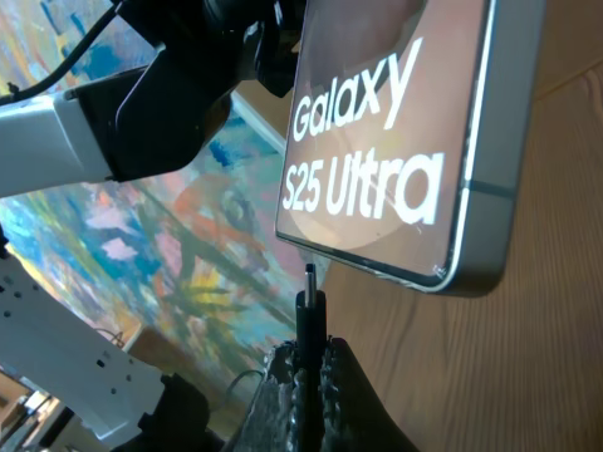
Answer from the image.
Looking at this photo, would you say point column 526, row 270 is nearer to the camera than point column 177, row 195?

yep

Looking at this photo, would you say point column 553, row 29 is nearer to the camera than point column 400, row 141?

nope

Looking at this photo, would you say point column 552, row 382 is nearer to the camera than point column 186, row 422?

yep

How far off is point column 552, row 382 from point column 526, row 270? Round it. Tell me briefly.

12 cm or so.

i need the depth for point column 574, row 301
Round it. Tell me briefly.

Maybe 33 cm.

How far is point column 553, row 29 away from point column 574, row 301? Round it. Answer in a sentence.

I get 42 cm.

